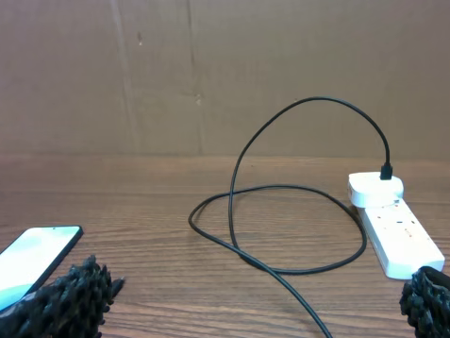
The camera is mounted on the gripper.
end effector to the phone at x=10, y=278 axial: 18 cm
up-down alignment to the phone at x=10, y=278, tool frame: Down by 18 cm
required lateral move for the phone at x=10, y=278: Left
